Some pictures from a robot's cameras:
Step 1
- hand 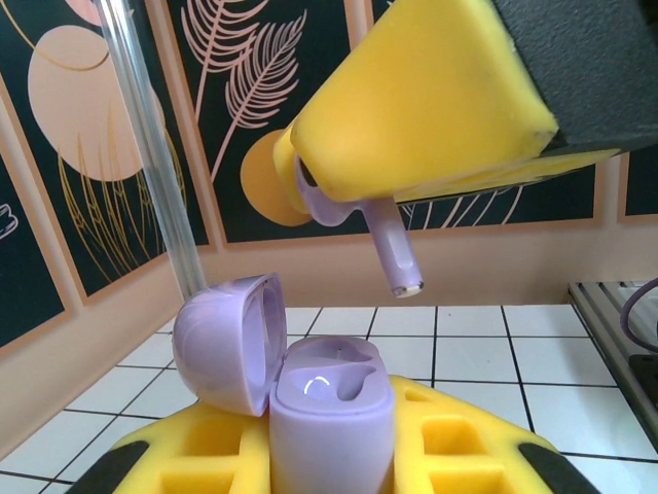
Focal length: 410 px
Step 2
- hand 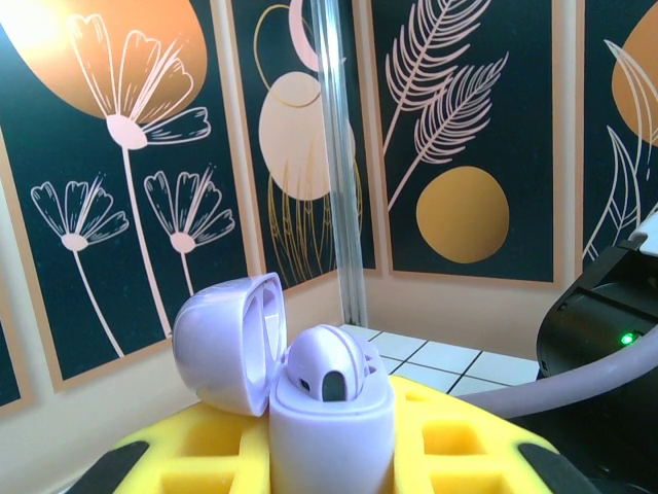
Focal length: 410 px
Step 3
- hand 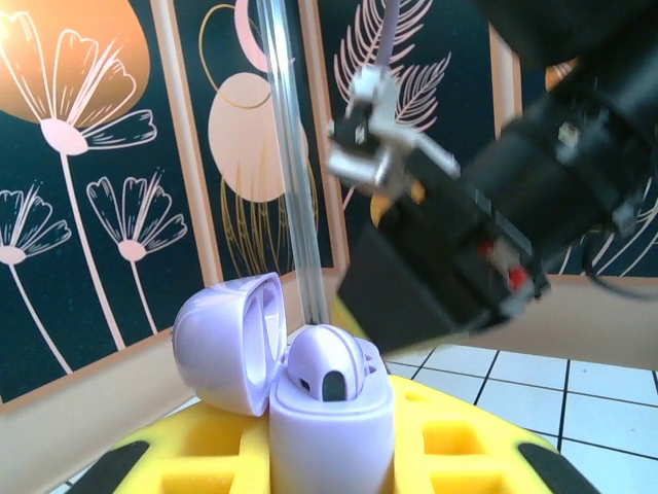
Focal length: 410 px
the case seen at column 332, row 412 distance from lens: 5.5 centimetres
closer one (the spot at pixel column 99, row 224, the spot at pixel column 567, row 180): the spot at pixel column 567, row 180
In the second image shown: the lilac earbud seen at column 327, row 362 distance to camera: 6.2 centimetres
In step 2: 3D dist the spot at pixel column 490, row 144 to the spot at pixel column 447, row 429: 71.1 centimetres
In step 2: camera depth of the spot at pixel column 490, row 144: 69.5 centimetres
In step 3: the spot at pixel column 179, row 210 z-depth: 66.0 centimetres
